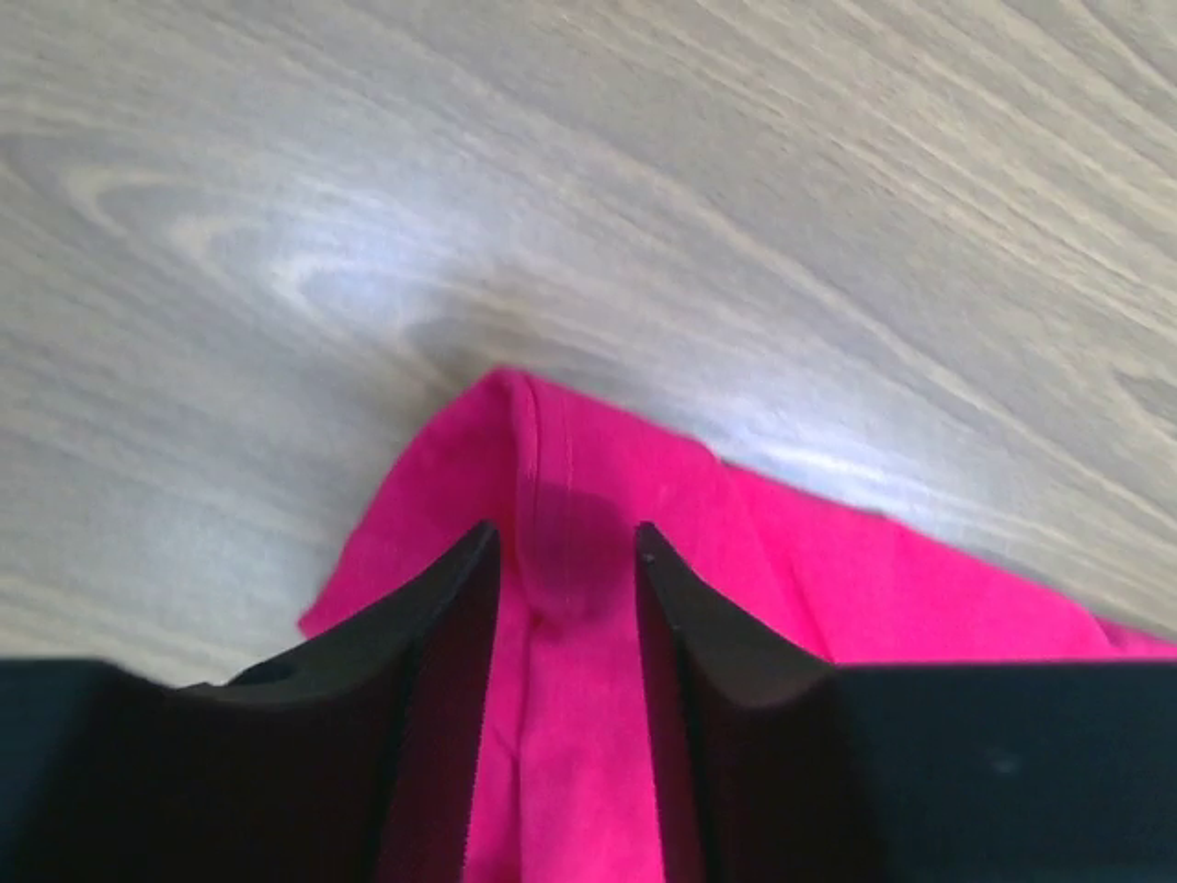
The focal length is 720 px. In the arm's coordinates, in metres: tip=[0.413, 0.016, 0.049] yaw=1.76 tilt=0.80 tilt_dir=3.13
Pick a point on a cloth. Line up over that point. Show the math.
Cloth: at (565, 470)
Where the gripper would land: (553, 513)
Offset right in the picture ≈ 0.003 m
Offset up in the picture ≈ 0.011 m
Picture right, in the arm's axes = (cos(yaw), sin(yaw)) = (cos(1.76), sin(1.76)) = (-0.188, 0.982)
Picture up, in the arm's axes = (-sin(yaw), cos(yaw)) = (-0.982, -0.188)
Move = offset right × picture right + offset up × picture up = 0.003 × (-0.188, 0.982) + 0.011 × (-0.982, -0.188) = (-0.011, 0.001) m
Target = tip + move = (0.413, 0.016) + (-0.011, 0.001) = (0.402, 0.017) m
Length of the move = √((-0.011)² + 0.001²) = 0.011 m
Lined up before the move (within 0.02 m)? 0.011 < 0.02, so yes
